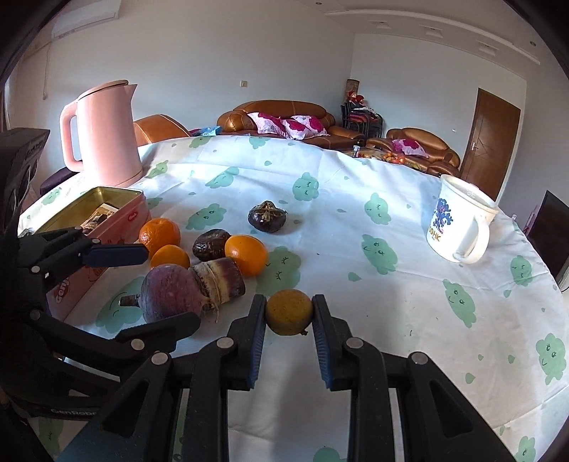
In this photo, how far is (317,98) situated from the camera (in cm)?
322.7

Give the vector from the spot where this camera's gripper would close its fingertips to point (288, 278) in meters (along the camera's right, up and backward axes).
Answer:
(0.000, 0.006, -0.071)

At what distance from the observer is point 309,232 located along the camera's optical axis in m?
0.26

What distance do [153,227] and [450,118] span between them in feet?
14.22

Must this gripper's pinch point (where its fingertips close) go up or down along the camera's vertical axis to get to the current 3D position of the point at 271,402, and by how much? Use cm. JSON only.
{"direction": "down", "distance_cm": 6.4}

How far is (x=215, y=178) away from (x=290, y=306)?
0.33m

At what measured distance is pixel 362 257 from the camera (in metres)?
0.23

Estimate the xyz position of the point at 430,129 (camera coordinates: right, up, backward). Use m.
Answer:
(2.551, 2.065, -2.872)

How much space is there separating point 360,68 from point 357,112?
1.22 m

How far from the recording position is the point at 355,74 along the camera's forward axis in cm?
332.8

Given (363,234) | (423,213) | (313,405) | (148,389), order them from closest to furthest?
(148,389) → (313,405) → (363,234) → (423,213)

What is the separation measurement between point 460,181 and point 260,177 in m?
0.33

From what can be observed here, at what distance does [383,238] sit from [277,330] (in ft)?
0.70

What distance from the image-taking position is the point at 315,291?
0.624 feet

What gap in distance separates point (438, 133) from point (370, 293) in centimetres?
419.1

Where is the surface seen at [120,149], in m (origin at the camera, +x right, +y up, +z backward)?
(-0.327, 0.187, -0.303)

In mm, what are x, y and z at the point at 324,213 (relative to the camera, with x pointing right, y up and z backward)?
(52, 44, -300)

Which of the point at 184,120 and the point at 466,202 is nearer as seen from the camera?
the point at 466,202

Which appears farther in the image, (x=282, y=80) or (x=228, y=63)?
(x=282, y=80)

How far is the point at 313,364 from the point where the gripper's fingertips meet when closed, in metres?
0.05

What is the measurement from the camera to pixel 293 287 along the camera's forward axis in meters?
0.19

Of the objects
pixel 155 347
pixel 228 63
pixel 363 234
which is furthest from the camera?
pixel 228 63

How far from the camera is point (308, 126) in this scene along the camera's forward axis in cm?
261.5

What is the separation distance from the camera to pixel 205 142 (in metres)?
0.40

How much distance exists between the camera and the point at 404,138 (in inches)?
116.99

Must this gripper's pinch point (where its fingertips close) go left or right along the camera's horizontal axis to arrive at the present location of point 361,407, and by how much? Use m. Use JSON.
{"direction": "right", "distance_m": 0.020}

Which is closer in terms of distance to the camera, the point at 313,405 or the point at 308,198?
the point at 313,405
